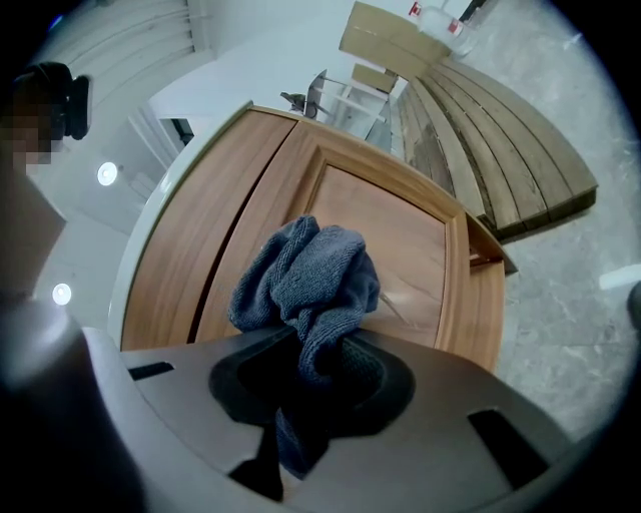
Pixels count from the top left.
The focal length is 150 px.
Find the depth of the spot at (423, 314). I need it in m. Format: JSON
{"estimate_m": 0.137}
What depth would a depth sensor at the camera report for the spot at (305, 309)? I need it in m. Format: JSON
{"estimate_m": 0.084}
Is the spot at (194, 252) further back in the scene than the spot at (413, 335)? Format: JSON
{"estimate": false}
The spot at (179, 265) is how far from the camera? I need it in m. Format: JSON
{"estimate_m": 0.095}
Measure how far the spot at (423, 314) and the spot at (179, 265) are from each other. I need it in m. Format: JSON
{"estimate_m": 0.234}
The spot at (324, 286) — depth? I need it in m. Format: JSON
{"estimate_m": 0.083}
